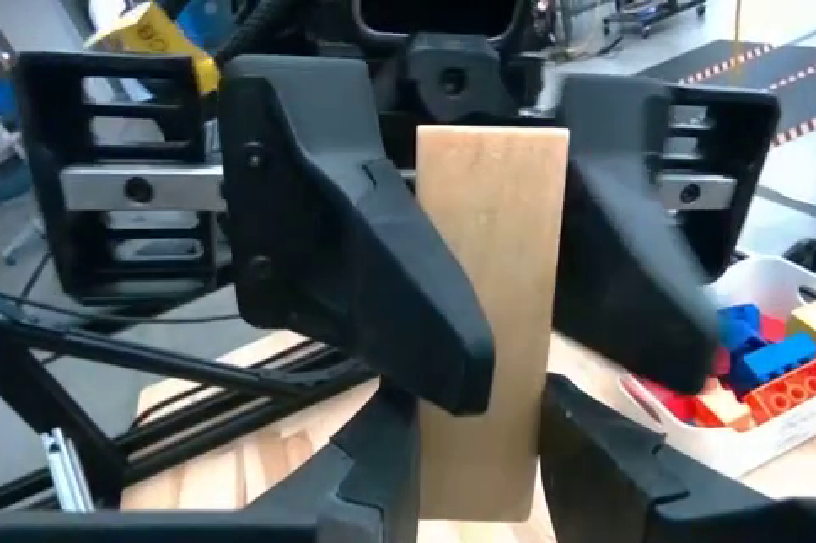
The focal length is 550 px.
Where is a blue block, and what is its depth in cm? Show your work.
Position in the image: (759, 366)
Edge pixels: (731, 379), (813, 342)
Span in the image = √((813 - 731)² + (379 - 342)²) = 90 px
Actual span ≈ 7.4 cm
Distance = focal length × actual span / span in the image = 550 × 7.4 / 90 = 45.2 cm
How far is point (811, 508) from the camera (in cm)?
4.0
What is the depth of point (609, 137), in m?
0.120
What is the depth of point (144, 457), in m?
0.625
